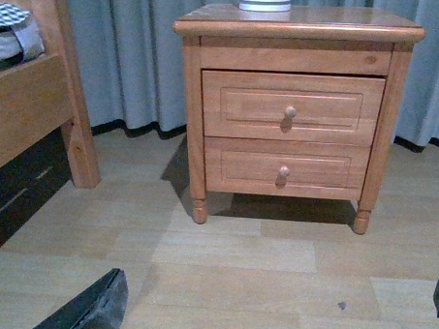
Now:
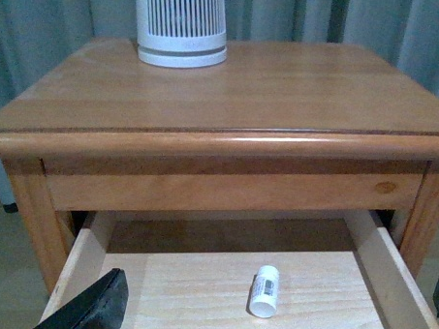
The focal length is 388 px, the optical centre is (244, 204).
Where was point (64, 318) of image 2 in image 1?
on the gripper
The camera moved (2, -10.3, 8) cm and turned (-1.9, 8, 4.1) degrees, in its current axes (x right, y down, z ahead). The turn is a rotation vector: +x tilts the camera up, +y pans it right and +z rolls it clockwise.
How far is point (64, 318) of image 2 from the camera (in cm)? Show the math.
Match in image 1: it moves with the camera, so can't triangulate
Estimated depth ≈ 7.9 cm
